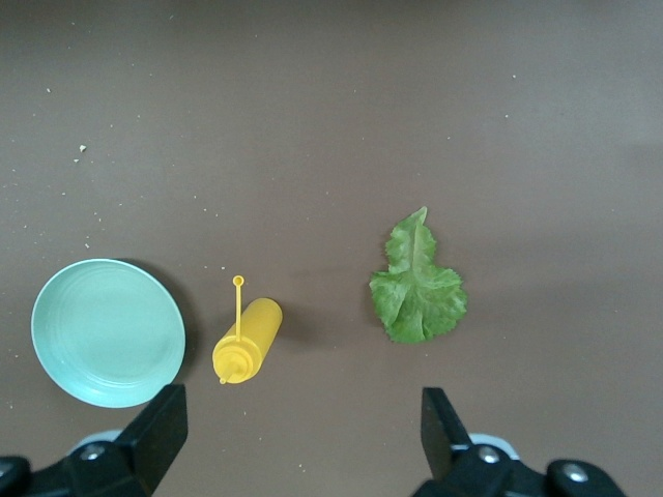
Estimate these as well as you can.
Operator: Please report the distance between the lens and the yellow squeeze bottle at x=247, y=341.
[a] 55.6 centimeters [b] 26.1 centimeters [c] 38.1 centimeters [d] 17.9 centimeters
Robot: [c] 38.1 centimeters
Operator: Depth estimate for the mint-green plate at x=108, y=331, please.
[a] 52.5 centimeters [b] 101.3 centimeters
Robot: [a] 52.5 centimeters
Operator: What's the camera's distance to the ruffled green lettuce leaf at x=416, y=286?
[a] 203.9 centimeters [b] 100.8 centimeters [c] 412.2 centimeters [d] 49.9 centimeters
Robot: [d] 49.9 centimeters
Operator: the depth at the point at x=426, y=270?
[a] 24.8 centimeters [b] 17.6 centimeters [c] 49.3 centimeters [d] 34.9 centimeters
Robot: [c] 49.3 centimeters
Operator: What distance is the point at x=536, y=105 from the camera at?
[a] 88.6 centimeters [b] 47.5 centimeters [c] 165.3 centimeters
Robot: [b] 47.5 centimeters
